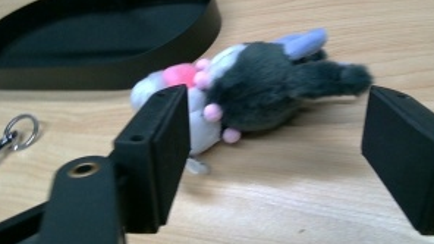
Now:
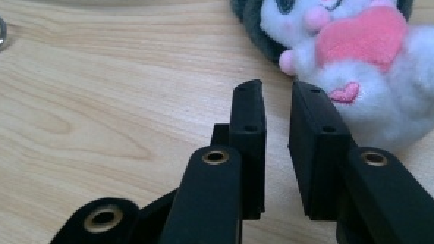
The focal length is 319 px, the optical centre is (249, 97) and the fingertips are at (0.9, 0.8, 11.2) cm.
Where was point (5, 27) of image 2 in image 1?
[37, 124]
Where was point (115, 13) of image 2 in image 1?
[121, 102]
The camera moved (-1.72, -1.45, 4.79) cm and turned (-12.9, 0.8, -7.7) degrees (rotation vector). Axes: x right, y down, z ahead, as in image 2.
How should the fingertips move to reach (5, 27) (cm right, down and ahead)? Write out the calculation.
Match in image 1: (37, 124)
Lens distortion: small
With the camera's turn undone = (37, 124) rotated by (12.9, -0.8, 7.7) degrees = (30, 22)
Parallax in x = 30 - 5 = 25 px
Pixels from centre = 30 - 249 = -219 px
Depth = (focal length × move right - pixels from centre × move ahead) / parallax = (319 × (-1.72) - (-219) × 4.79) / 25 = (-548.68 - (-1049.01)) / 25 = 500.33 / 25 = 20.0 cm
Right of the camera ≈ -15.5 cm
Down from the camera ≈ -4.5 cm
Offset = (right, down, depth) - fingertips = (-15.5, -4.5, 20.0) - (0.9, 0.8, 11.2) = (-16.4, -5.3, 8.8) cm
If I closed now, would that point be between the fingertips? no
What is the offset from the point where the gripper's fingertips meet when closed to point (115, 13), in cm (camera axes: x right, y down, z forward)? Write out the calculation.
Match in image 1: (121, 102)
Lens distortion: small
With the camera's turn undone = (121, 102) rotated by (12.9, -0.8, 7.7) degrees = (117, 11)
Parallax in x = 117 - 115 = 2 px, too small to triangulate
Estimated depth ≈ 20.7 cm
Right of the camera = (x - centre x) × depth / focal length = (115 - 249) × 20.7 / 319 = -8.7 cm
Down from the camera = (y - centre y) × depth / focal length = (13 - 97) × 20.7 / 319 = -5.5 cm
Offset = (right, down, depth) - fingertips = (-8.7, -5.5, 20.7) - (0.9, 0.8, 11.2) = (-9.6, -6.3, 9.5) cm
If I closed now, would that point be between the fingertips? no
